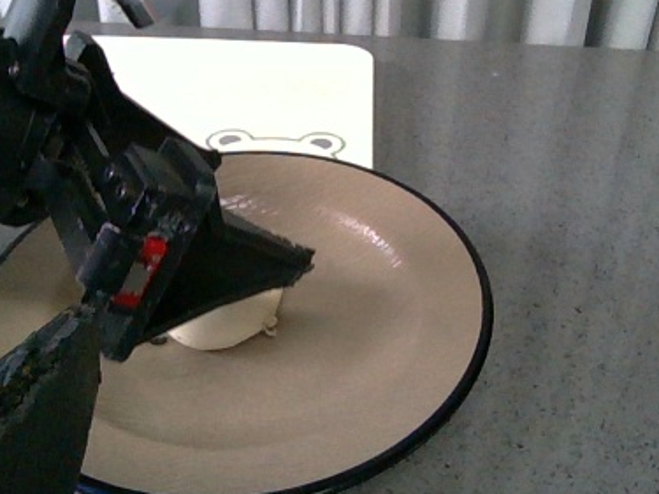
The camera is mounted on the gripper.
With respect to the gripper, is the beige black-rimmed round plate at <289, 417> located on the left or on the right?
Left
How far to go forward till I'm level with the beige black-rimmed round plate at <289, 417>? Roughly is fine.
~12 cm
